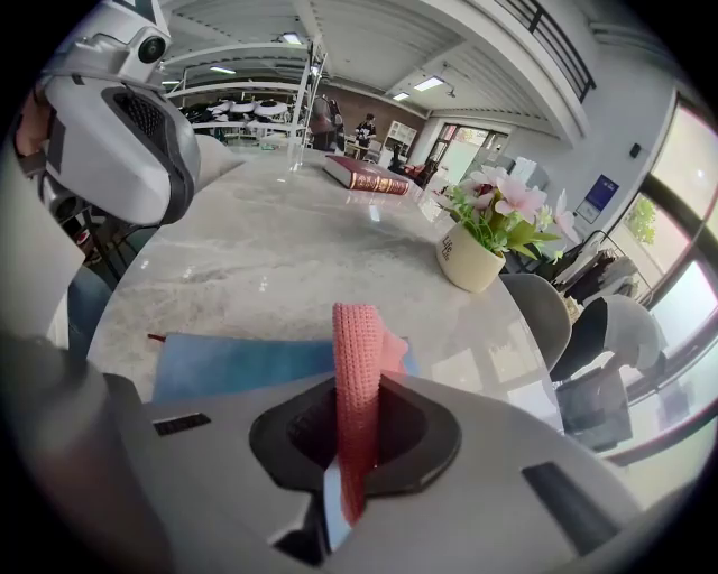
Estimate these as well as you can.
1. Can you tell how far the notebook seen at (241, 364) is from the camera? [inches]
3.9 in.
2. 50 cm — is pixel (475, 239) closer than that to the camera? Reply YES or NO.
YES.
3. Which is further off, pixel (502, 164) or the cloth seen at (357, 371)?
Pixel (502, 164).
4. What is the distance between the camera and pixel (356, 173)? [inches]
14.5 in.
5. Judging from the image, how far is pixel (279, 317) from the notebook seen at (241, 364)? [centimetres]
5.2 cm.
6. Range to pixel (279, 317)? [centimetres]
14.1 cm.
